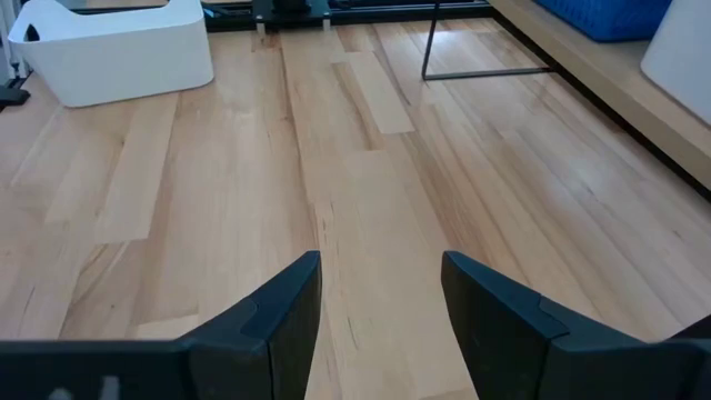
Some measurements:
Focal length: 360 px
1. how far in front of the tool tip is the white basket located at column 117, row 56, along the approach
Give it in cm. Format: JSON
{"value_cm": 33.7}
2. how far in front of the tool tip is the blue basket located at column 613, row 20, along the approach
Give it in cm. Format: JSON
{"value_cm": 15.7}
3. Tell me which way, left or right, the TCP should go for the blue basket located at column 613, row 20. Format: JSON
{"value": "right"}
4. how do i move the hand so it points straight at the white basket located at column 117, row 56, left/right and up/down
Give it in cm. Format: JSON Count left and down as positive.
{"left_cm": 27.5, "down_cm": -6.9}
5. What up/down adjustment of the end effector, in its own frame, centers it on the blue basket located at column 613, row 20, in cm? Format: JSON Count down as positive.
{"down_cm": -8.4}
